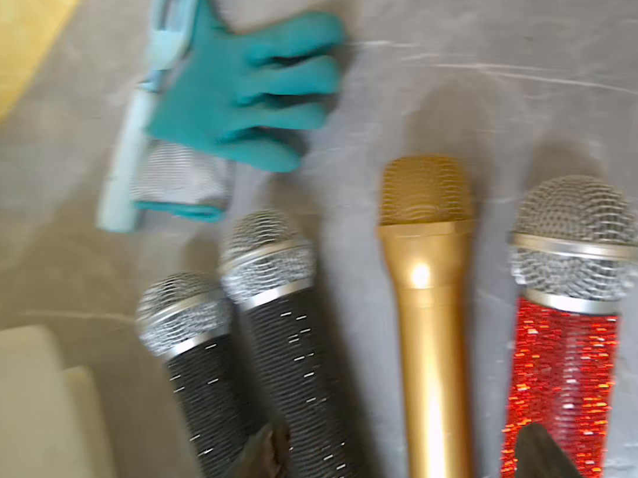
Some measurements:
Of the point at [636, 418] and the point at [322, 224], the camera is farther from the point at [322, 224].
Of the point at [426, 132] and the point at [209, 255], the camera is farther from the point at [209, 255].
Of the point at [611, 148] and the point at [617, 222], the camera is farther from the point at [611, 148].
